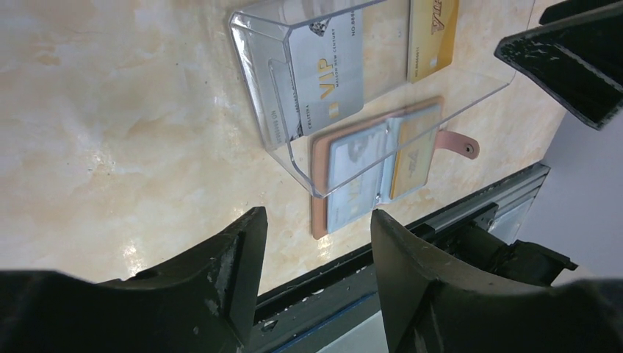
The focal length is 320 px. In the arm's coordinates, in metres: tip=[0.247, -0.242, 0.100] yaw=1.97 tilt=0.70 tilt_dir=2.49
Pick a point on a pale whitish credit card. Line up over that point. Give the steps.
Pale whitish credit card: at (325, 43)
Where the gripper would land: (239, 150)
Gap right in the picture ≈ 0.066 m
Gap up in the picture ≈ 0.060 m
Picture right, in the arm's axes = (cos(yaw), sin(yaw)) = (cos(1.97), sin(1.97)) = (-0.389, 0.921)
Picture up, in the arm's axes = (-sin(yaw), cos(yaw)) = (-0.921, -0.389)
Move = gap right * picture right + gap up * picture up = 0.066 * (-0.389, 0.921) + 0.060 * (-0.921, -0.389) = (-0.081, 0.037) m
New position = tip + move = (0.247, -0.242) + (-0.081, 0.037) = (0.166, -0.205) m
Distance to move = sqrt((-0.081)^2 + 0.037^2) = 0.089 m
Lined up to begin with (within 0.02 m)? 0.089 >= 0.02, so no
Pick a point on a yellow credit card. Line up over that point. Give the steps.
Yellow credit card: at (427, 60)
Where the gripper would land: (239, 150)
Gap right in the picture ≈ 0.174 m
Gap up in the picture ≈ 0.039 m
Picture right, in the arm's axes = (cos(yaw), sin(yaw)) = (cos(1.97), sin(1.97)) = (-0.389, 0.921)
Picture up, in the arm's axes = (-sin(yaw), cos(yaw)) = (-0.921, -0.389)
Move = gap right * picture right + gap up * picture up = 0.174 * (-0.389, 0.921) + 0.039 * (-0.921, -0.389) = (-0.104, 0.145) m
New position = tip + move = (0.247, -0.242) + (-0.104, 0.145) = (0.143, -0.097) m
Distance to move = sqrt((-0.104)^2 + 0.145^2) = 0.178 m
Lined up to begin with (within 0.02 m)? 0.178 >= 0.02, so no
